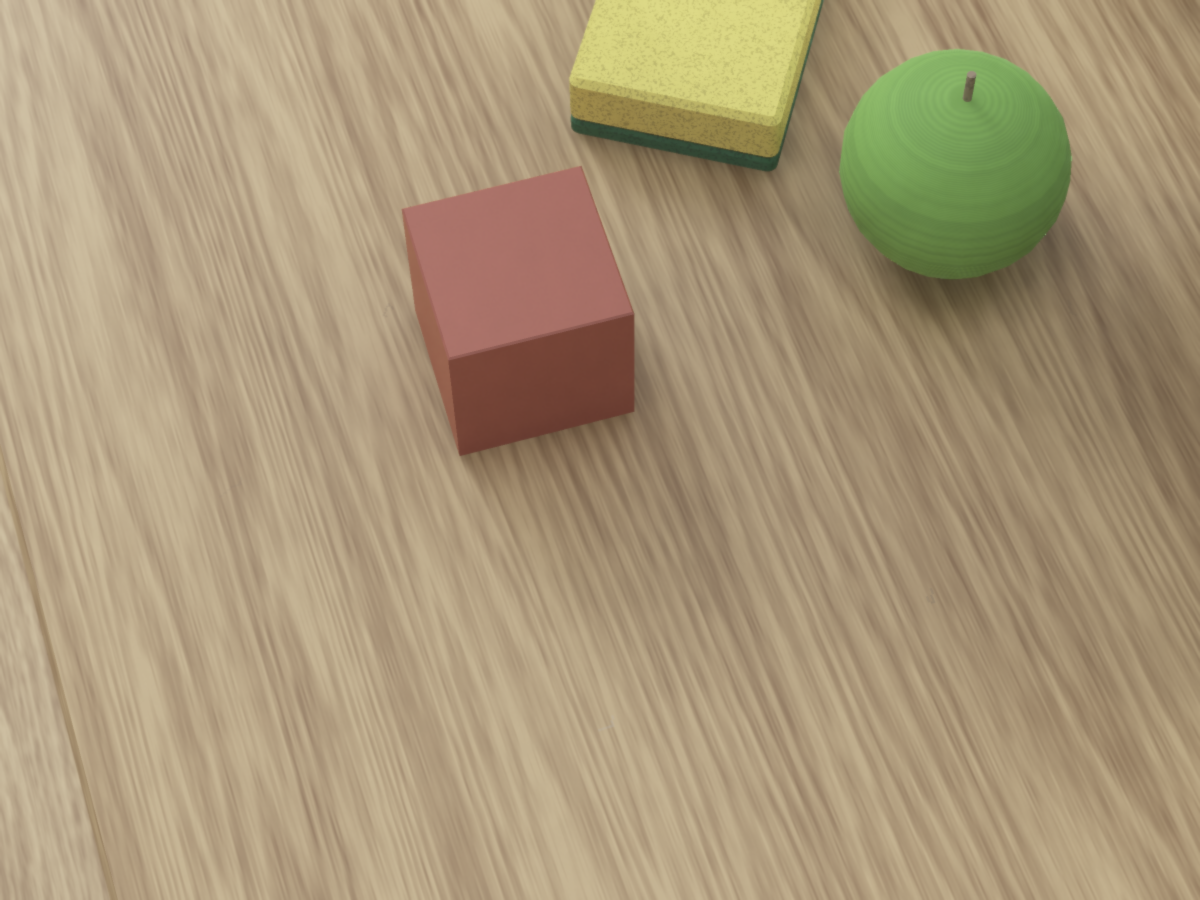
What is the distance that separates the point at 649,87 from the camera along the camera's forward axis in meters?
0.72

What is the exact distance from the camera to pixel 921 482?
2.222 feet

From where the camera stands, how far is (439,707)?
645 mm

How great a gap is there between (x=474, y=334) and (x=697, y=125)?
0.381ft

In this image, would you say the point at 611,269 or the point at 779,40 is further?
the point at 779,40

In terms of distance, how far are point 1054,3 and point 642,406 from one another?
0.19 meters

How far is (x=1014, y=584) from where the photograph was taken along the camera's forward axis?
2.170 ft

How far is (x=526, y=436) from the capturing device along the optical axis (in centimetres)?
68.4

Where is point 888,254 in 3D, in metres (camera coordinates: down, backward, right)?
(-0.054, -0.691, 0.080)

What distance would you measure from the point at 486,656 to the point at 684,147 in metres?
0.17

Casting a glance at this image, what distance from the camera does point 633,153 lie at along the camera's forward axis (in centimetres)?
73.5

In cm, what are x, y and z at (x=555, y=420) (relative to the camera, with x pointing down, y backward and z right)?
(-0.8, -68.1, -1.2)

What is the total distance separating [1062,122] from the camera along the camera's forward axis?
0.69 m

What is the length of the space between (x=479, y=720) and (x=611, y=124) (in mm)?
190

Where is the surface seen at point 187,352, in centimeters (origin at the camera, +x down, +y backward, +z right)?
(-2.7, -70.1, -11.6)

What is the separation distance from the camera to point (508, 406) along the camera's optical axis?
0.67 m

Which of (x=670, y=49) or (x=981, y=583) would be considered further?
(x=670, y=49)

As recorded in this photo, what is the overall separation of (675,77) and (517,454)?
122 mm

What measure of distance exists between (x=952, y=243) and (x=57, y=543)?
0.836 feet

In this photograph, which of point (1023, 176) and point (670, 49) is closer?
point (1023, 176)

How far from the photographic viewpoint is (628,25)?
728 mm
